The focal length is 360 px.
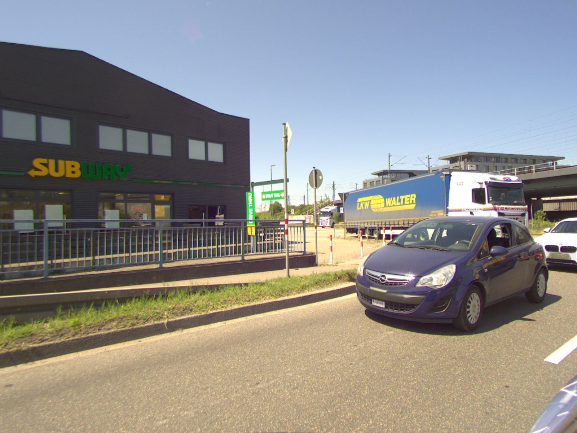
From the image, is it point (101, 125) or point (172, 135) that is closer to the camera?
point (101, 125)

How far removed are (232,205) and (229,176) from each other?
5.13 ft

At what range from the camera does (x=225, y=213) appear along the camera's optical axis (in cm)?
2016

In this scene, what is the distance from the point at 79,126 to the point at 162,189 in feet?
14.2

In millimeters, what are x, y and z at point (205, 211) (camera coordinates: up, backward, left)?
(313, -23059, 5374)

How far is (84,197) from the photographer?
14.9 metres

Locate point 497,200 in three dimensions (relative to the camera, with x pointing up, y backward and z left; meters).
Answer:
(0.76, -17.81, -10.31)

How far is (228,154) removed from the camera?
2025 centimetres

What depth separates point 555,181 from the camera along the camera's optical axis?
145 feet

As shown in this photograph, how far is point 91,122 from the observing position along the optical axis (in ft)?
49.7

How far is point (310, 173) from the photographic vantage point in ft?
37.2

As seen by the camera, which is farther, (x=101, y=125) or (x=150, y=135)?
(x=150, y=135)

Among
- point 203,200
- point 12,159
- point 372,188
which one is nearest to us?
point 12,159

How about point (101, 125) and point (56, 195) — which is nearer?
point (101, 125)

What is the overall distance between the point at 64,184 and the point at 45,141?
1.74m

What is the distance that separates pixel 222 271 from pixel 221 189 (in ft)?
37.9

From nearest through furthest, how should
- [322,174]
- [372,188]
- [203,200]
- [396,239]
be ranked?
[396,239]
[322,174]
[203,200]
[372,188]

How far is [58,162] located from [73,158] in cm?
63

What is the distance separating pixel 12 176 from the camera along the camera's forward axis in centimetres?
1318

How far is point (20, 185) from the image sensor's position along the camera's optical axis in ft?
43.6

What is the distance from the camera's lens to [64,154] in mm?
14382

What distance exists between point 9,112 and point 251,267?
11.4 meters

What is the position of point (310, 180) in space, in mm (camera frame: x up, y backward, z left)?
(1089, -11310, -698)
